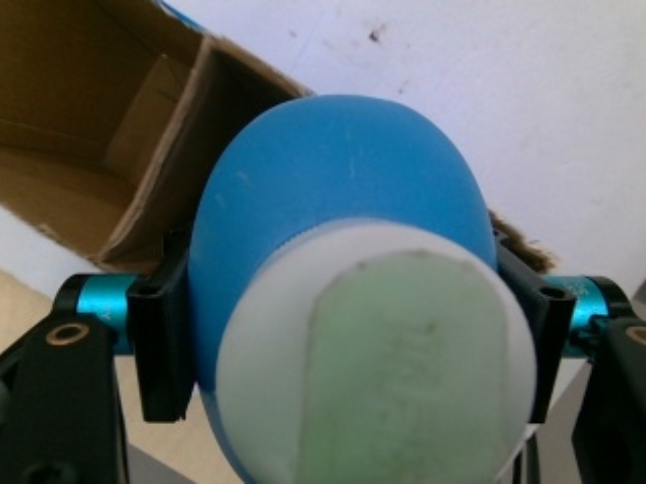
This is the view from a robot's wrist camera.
How far is pixel (x=554, y=220) from me, looking through this camera? No need to be exact.
Answer: 33 cm
Distance between pixel (x=263, y=170) and pixel (x=380, y=188) please
No need to be exact.
Answer: 2 cm
quick q: pixel (x=299, y=190) under 10 cm from the cam? True or false?
Answer: True
Tell me the distance between the camera and pixel (x=523, y=186). No need to be exact.
Answer: 32 cm
Estimate the true distance between the bottle at (x=317, y=202) and pixel (x=554, y=220). No need to be exact.
Answer: 30 cm
